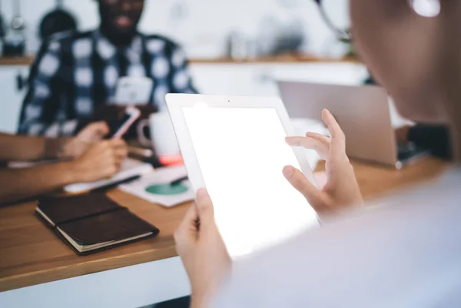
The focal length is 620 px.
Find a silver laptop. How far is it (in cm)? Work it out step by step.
Position in the image: (353, 118)
Opposite edges: (279, 81), (420, 156)
Span in pixels = √((420 − 279)² + (156 − 81)²) = 160 px
Physical span ≈ 32.2 cm
Distance = focal length × physical span ÷ span in pixels = 620 × 32.2 ÷ 160 = 124.8 cm
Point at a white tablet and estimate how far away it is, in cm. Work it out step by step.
Position in the image: (243, 166)
Opposite edges: (204, 95), (283, 240)
Span in pixels = √((283 − 204)² + (240 − 95)²) = 165 px
Physical span ≈ 24.7 cm
Distance = focal length × physical span ÷ span in pixels = 620 × 24.7 ÷ 165 = 92.8 cm
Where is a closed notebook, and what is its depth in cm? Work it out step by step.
Position in the image: (93, 222)
Opposite edges: (36, 211), (156, 234)
Span in pixels = √((156 − 36)² + (234 − 211)²) = 122 px
Physical span ≈ 19.5 cm
Distance = focal length × physical span ÷ span in pixels = 620 × 19.5 ÷ 122 = 99.1 cm
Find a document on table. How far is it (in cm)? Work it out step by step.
Position in the image: (162, 187)
Opposite edges: (118, 187), (191, 186)
Span in pixels = √((191 − 118)² + (187 − 186)²) = 73 px
Physical span ≈ 13.6 cm
Distance = focal length × physical span ÷ span in pixels = 620 × 13.6 ÷ 73 = 115.5 cm
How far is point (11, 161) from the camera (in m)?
1.34
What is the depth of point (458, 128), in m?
0.72
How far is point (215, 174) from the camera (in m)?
0.92
